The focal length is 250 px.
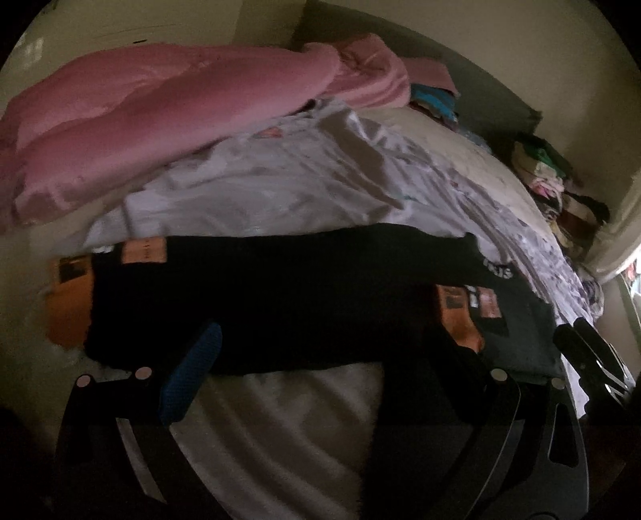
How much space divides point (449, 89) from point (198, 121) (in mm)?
1628

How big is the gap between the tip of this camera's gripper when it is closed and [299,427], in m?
0.09

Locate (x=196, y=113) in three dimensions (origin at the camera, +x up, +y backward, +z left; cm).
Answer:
(20.6, -28.3, 17.9)

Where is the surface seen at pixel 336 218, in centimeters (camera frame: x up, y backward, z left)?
(4.4, -29.5, -1.9)

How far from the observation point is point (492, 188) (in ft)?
2.53

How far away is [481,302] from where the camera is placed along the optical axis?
0.891 ft

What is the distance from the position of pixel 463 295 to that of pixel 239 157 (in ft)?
1.15

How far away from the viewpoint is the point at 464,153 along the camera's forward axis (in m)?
0.97

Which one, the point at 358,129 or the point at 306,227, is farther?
the point at 358,129

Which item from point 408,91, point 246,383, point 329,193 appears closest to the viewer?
point 246,383

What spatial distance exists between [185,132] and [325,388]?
0.35 metres

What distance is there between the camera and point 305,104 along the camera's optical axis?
1.650 feet

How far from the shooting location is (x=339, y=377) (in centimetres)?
17.4

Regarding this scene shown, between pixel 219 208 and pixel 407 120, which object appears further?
pixel 407 120

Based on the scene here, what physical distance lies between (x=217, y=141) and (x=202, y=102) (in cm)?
7.1

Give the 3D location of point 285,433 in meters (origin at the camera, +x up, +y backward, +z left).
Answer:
(-0.115, -0.127, 0.022)

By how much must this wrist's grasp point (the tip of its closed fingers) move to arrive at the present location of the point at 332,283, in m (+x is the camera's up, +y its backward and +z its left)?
(0.009, -0.095, -0.011)

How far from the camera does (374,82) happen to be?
793 millimetres

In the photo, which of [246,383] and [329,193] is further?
[329,193]

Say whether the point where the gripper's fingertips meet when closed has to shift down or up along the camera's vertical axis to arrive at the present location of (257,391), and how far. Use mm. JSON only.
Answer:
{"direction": "down", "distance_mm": 58}

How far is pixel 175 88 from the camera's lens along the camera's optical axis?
0.29 m

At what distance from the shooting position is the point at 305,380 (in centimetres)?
16.5

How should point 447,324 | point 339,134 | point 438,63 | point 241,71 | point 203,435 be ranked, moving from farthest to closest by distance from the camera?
1. point 438,63
2. point 339,134
3. point 241,71
4. point 447,324
5. point 203,435

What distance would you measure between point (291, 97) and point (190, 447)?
0.57 m

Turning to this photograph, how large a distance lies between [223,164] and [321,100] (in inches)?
15.35

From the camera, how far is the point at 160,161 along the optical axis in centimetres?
26.8

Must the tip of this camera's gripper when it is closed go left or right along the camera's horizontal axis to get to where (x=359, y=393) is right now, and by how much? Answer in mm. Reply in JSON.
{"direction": "right", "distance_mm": 30}
